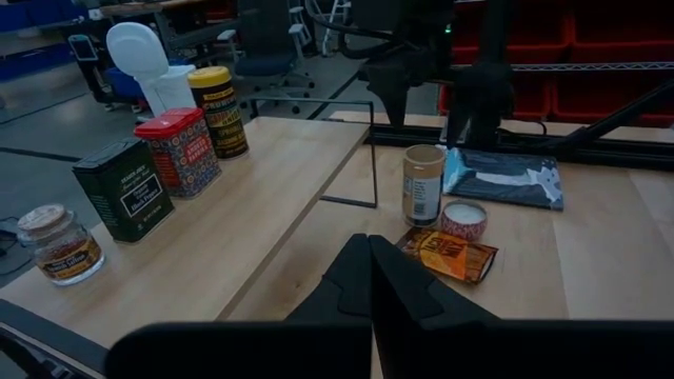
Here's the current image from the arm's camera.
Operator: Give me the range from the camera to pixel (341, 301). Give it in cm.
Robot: 6.5
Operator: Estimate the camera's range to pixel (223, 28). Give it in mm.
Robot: 3216
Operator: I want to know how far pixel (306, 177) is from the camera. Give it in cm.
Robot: 38.7
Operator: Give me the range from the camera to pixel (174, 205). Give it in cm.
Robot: 36.2
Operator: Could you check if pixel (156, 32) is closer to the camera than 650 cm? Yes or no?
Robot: yes
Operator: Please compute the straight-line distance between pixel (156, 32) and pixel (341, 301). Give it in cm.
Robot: 354.6
